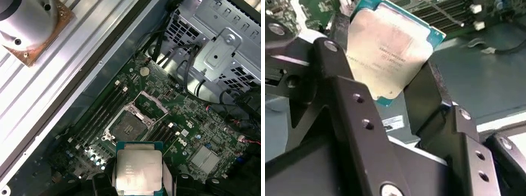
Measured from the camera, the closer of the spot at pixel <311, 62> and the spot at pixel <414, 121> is the spot at pixel <311, 62>.
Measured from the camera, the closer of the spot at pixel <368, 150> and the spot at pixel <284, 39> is the spot at pixel <368, 150>.
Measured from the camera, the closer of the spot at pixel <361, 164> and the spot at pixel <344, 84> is the spot at pixel <361, 164>.
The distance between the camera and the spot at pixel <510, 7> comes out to thirteen inches.
